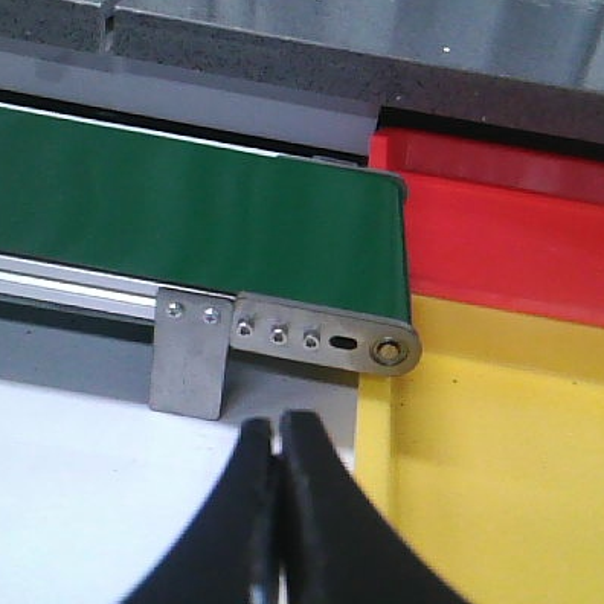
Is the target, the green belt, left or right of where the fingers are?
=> left
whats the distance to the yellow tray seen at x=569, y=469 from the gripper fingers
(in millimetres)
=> 280
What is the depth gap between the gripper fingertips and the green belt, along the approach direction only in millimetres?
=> 236
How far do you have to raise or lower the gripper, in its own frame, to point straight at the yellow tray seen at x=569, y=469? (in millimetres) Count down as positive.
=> 141
